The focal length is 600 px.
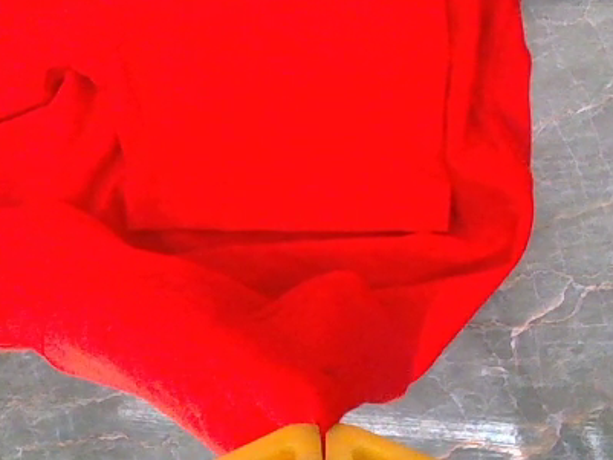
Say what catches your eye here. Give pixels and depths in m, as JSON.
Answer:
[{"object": "red cloth", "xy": [213, 97], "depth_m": 0.311}]

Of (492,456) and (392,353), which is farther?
(492,456)

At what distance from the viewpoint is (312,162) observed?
0.989 feet

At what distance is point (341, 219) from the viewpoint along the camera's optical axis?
30.0cm

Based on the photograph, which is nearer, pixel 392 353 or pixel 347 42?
pixel 392 353

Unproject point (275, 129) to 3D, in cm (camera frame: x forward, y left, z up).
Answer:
(30.5, 1.5, 5.1)

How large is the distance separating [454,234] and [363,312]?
6.1cm

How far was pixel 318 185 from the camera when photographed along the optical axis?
301 mm

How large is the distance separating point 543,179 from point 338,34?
125 millimetres

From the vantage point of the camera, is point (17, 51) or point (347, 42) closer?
point (347, 42)

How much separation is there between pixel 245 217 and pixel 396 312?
0.09 meters

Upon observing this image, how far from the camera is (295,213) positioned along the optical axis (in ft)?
1.00

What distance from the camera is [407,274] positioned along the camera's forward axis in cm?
29.0

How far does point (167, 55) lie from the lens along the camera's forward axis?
0.32 m

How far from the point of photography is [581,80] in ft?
0.94

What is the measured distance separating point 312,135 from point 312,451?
233 millimetres

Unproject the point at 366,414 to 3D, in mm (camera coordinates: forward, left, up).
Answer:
(323, -32, -100)

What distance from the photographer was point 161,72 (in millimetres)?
316
